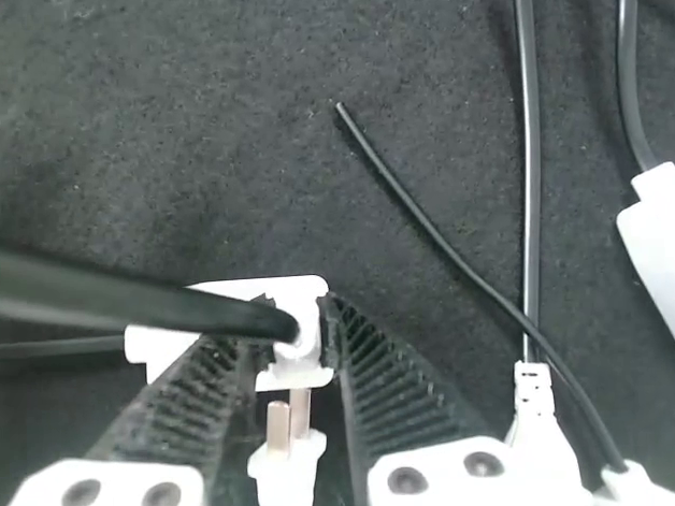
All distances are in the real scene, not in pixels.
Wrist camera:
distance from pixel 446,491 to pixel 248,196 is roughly 0.101 m
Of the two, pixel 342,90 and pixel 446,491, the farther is pixel 342,90.
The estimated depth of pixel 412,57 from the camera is 0.150 m.
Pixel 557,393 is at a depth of 0.146 m.
